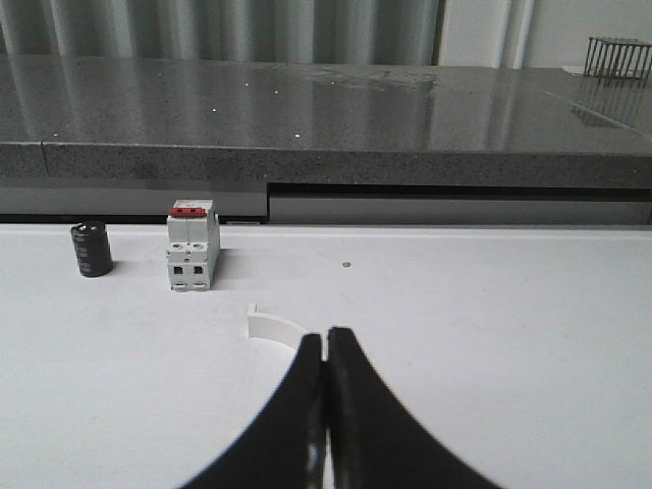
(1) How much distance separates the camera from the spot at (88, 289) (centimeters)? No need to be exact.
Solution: 46 cm.
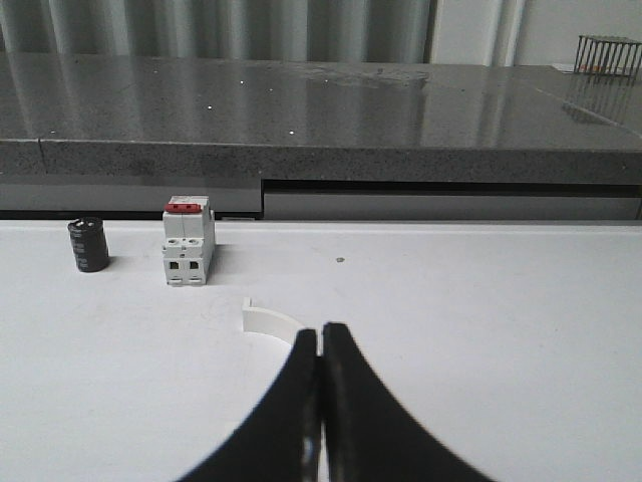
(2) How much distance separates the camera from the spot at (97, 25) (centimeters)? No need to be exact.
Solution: 109 cm.
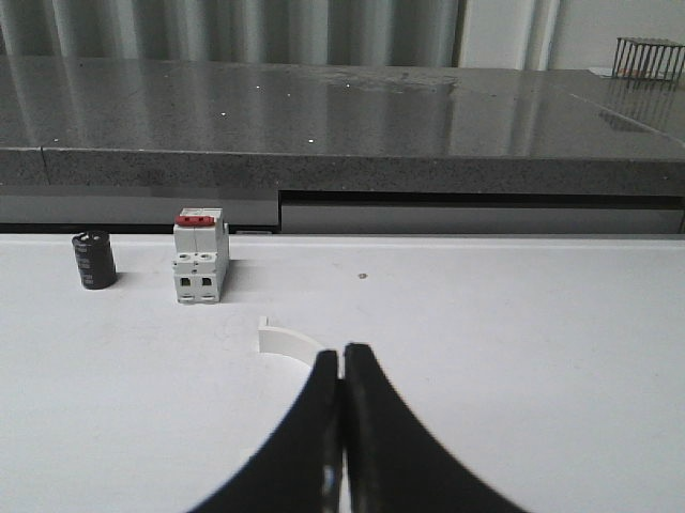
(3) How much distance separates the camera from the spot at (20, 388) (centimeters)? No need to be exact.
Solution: 37 cm.
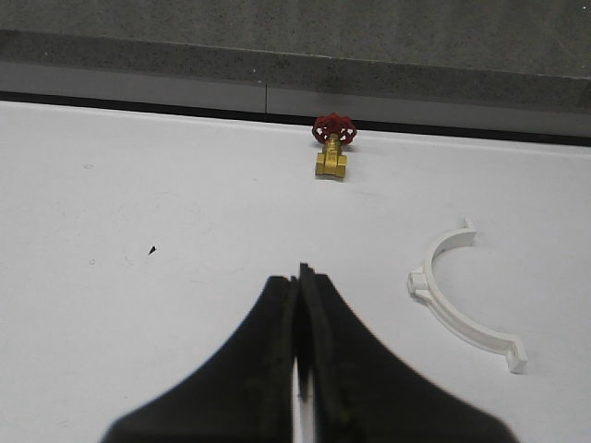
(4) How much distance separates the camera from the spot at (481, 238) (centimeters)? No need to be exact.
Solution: 46 cm.
